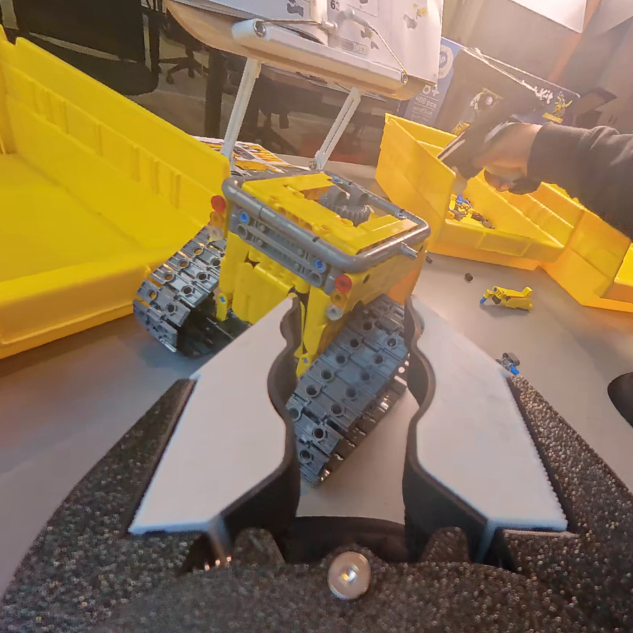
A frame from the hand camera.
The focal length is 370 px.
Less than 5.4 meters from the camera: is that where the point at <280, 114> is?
yes
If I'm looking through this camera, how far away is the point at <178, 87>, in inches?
Depth: 137.5 inches.
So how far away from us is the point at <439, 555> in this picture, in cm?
Around 5.4 centimeters.
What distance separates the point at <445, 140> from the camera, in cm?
Around 66.0 centimeters.
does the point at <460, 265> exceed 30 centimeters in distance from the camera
yes
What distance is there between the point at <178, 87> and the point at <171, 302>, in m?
Best guess: 3.943 meters.
